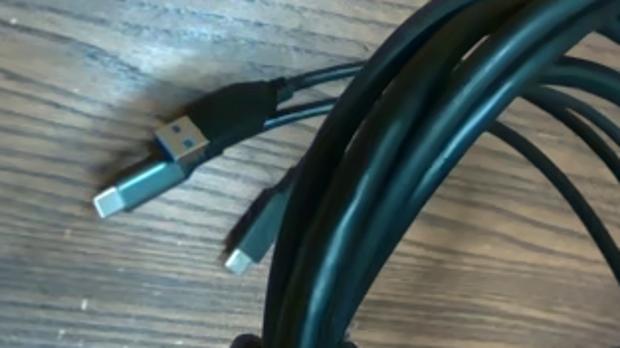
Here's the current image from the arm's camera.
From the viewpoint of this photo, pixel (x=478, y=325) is 26 cm away.
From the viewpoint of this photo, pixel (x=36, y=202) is 19 cm away.
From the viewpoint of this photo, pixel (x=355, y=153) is 8 cm away.
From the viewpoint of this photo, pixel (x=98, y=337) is 20 cm away.
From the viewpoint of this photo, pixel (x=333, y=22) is 22 cm away.
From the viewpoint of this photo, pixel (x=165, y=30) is 20 cm away.
